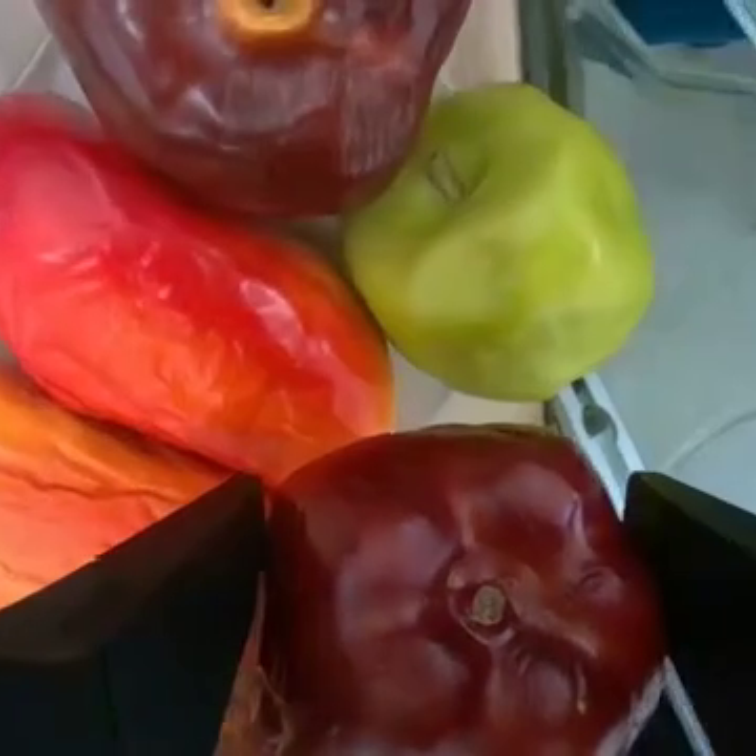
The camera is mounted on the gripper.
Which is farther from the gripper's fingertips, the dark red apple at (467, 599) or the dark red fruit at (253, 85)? the dark red fruit
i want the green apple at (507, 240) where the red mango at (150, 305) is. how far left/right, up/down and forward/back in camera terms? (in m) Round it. left by 0.07 m; down by 0.01 m; back by 0.00 m
